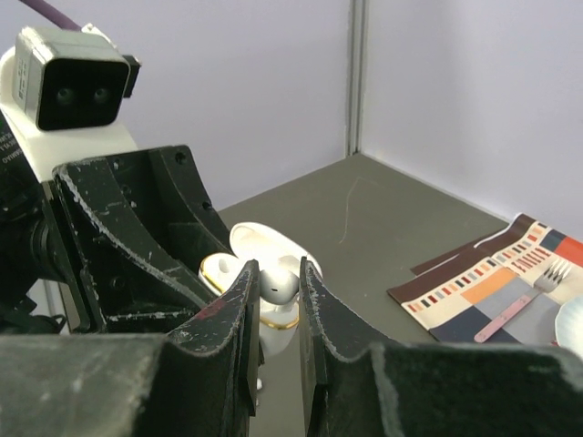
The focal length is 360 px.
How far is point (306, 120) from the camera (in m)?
0.830
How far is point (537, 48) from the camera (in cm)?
54.1
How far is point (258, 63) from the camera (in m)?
0.698
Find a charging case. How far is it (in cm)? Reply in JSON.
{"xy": [258, 241], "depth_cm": 17.2}
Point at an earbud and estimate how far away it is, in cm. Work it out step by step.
Position in the image: (278, 282)
Opposite edges: (279, 267), (279, 304)
Apparent span = 304 - 267 = 37 px
Actual span: about 1.5 cm
Distance from the camera = focal length * actual span / apparent span = 360 * 1.5 / 37 = 14.6 cm
